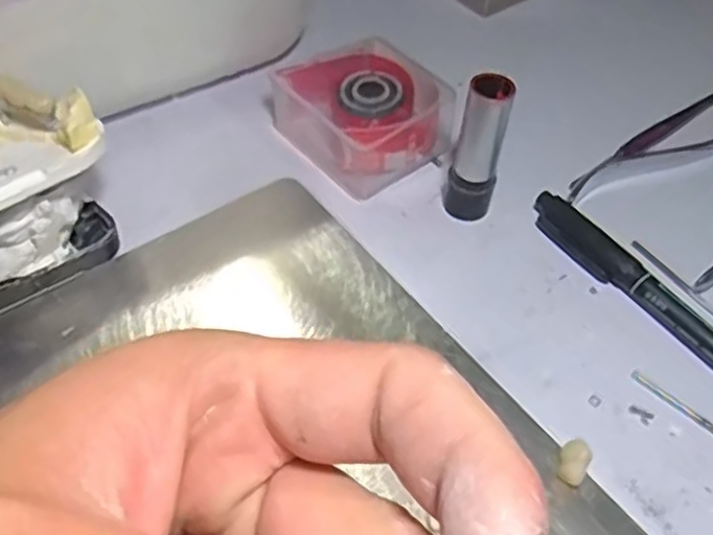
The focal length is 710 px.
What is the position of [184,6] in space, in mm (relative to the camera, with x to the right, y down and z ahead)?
(-70, -106, 289)

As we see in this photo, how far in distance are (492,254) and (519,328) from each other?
3.5 centimetres

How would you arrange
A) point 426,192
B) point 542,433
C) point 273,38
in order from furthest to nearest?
point 273,38, point 426,192, point 542,433

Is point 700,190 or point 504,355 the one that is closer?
point 504,355

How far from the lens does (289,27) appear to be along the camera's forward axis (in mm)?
337

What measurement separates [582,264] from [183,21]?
188mm

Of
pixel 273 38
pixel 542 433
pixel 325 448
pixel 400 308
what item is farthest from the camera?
pixel 273 38

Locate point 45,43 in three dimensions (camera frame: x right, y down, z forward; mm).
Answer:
(-115, -83, 263)

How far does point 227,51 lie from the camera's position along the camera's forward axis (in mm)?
322

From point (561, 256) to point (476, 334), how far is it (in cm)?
5.2

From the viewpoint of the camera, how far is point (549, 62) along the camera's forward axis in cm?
40.2

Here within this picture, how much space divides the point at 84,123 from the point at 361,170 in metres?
0.109

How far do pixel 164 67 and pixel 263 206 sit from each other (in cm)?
7.7

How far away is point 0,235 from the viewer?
0.238m

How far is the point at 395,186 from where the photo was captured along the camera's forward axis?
0.975 ft

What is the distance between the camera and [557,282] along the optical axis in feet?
0.883

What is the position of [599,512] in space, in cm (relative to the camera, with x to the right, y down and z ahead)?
(7.3, 7.3, 21.4)

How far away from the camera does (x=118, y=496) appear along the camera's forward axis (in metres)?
0.114

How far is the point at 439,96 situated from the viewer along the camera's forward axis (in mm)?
287

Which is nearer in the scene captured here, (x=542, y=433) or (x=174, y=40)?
(x=542, y=433)

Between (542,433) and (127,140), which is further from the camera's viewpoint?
(127,140)

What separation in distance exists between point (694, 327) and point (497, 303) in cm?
6.8

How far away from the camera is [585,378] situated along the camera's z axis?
0.243 m
